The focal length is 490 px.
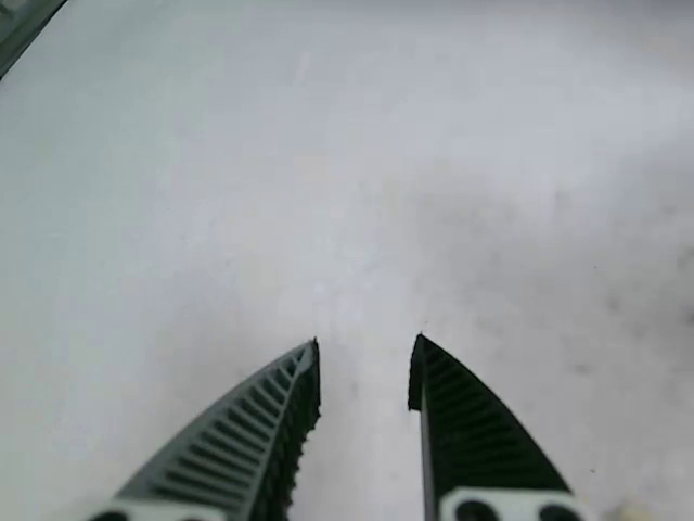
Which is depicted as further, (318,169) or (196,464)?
(318,169)

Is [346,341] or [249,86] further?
[249,86]

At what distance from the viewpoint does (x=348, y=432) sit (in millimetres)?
198

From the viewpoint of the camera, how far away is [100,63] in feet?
1.348

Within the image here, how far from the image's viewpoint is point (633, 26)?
0.951 ft

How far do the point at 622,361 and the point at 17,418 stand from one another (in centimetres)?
27.4

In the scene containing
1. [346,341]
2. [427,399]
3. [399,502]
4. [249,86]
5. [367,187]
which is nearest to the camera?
[427,399]

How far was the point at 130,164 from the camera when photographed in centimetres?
32.7

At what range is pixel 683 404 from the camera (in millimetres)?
176

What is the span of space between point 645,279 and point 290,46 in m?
0.282

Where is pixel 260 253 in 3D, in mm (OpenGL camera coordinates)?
(-46, 4, -260)

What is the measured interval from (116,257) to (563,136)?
25.4 cm

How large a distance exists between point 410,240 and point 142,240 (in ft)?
0.513

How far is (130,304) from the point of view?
26.1 cm

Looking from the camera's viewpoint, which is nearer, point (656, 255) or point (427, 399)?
point (427, 399)

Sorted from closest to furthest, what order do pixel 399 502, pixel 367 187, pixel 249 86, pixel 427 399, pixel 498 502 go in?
pixel 498 502, pixel 427 399, pixel 399 502, pixel 367 187, pixel 249 86

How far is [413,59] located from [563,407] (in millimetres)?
234

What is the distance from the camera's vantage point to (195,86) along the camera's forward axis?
0.360m

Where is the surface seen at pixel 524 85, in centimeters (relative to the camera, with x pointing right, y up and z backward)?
(10.2, 10.2, -28.3)

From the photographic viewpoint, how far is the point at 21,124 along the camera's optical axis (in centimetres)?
38.7

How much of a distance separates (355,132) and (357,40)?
0.093 meters

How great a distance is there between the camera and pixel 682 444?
6.68 inches

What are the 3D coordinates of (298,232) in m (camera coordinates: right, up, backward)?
(-0.026, 0.015, -0.262)
